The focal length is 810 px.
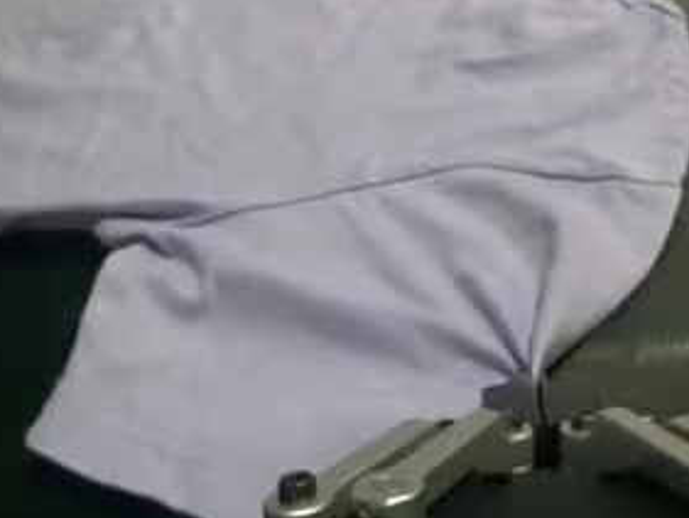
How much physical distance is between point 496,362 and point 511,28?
18.3cm

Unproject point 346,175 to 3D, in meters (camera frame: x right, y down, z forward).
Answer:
(0.002, -0.031, 0.306)

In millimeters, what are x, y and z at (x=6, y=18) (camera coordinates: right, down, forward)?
(-174, -127, 453)

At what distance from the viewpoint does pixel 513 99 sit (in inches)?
12.66

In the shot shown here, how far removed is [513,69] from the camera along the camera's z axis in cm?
33.6

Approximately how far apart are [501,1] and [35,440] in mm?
271

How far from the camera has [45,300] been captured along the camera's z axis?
0.299 m

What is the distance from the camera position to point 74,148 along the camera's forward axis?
0.353 meters

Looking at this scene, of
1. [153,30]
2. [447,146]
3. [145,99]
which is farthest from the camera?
[153,30]

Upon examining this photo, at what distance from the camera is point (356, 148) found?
1.043ft

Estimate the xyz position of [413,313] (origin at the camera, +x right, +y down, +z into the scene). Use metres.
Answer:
(0.022, 0.017, 0.253)

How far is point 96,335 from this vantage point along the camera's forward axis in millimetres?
275

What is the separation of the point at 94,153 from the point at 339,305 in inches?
5.62

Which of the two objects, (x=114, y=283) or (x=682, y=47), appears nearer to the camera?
(x=114, y=283)

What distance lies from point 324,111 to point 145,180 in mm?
75

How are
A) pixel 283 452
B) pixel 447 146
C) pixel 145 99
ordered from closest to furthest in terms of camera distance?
1. pixel 283 452
2. pixel 447 146
3. pixel 145 99

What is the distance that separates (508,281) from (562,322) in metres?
0.024

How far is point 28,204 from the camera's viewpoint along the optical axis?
328 millimetres

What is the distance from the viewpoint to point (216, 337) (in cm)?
26.7

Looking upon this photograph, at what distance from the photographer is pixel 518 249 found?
0.263 m

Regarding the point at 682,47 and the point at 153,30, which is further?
the point at 153,30

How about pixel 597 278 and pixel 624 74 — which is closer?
pixel 597 278

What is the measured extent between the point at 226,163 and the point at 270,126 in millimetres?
27
